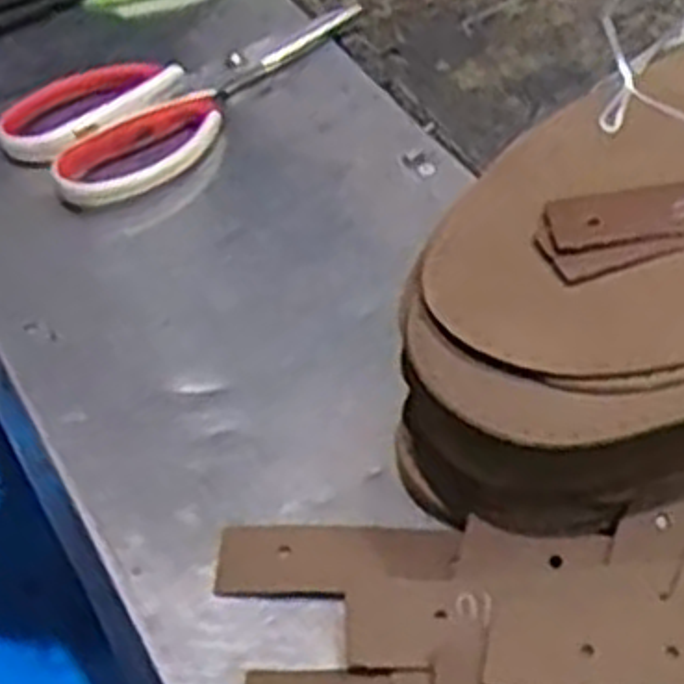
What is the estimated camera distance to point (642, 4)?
720mm

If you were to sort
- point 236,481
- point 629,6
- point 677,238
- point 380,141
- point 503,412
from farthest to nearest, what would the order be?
point 629,6 → point 380,141 → point 236,481 → point 677,238 → point 503,412

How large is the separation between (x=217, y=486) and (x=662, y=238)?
200 millimetres

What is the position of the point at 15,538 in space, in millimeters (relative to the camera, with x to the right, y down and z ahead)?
(-381, 231, 1490)

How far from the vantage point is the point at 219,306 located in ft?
1.90

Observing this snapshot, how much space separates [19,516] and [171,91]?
0.93m

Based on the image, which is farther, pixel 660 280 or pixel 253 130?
pixel 253 130

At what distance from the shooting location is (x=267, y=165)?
2.121 feet

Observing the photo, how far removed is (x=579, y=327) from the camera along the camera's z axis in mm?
440

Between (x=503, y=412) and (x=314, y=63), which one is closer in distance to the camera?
(x=503, y=412)

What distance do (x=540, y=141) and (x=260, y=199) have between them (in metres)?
0.17

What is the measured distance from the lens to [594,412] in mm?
410

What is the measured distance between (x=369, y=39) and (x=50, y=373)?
0.30 meters

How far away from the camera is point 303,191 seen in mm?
628

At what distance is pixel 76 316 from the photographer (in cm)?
59.2

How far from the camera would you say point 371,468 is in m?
0.49

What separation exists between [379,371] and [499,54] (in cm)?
26.1

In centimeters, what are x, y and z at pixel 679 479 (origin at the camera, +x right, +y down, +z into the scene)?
(12.3, 5.0, 44.7)

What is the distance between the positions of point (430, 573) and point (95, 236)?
28.4 centimetres

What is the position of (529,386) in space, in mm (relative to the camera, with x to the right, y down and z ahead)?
(64, 15, 424)

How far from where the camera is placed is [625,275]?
17.76 inches

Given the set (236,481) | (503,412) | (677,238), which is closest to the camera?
(503,412)

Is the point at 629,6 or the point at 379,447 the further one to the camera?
the point at 629,6
